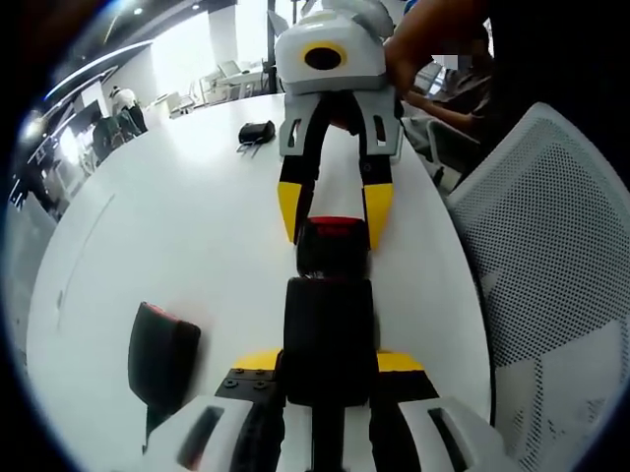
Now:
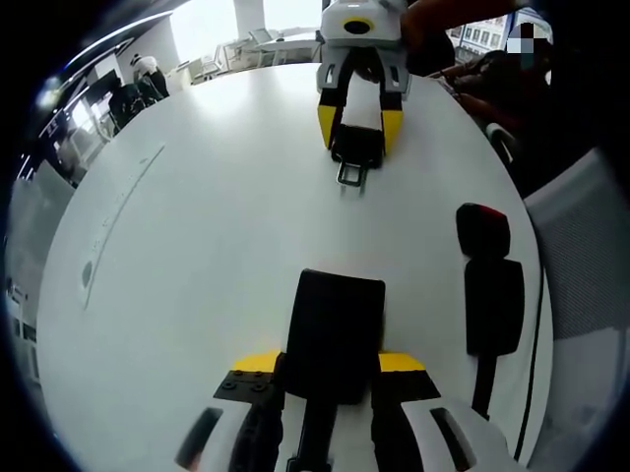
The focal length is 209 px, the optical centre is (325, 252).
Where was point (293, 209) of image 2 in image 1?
[168, 245]
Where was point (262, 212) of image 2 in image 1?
[151, 249]
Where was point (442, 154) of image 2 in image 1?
[330, 166]
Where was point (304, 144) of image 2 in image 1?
[197, 183]
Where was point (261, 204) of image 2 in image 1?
[152, 241]
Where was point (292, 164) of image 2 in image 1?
[181, 204]
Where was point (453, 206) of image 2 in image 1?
hidden
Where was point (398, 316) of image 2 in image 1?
[221, 339]
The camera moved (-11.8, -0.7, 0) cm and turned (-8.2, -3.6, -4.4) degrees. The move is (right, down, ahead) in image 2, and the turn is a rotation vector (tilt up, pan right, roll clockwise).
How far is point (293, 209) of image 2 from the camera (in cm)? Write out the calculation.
Same point in image 1: (168, 245)
Lens distortion: too large to triangulate
Depth ≈ 17.2 cm
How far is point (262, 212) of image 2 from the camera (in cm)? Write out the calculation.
Same point in image 1: (151, 249)
Lens distortion: too large to triangulate
Depth ≈ 17.1 cm
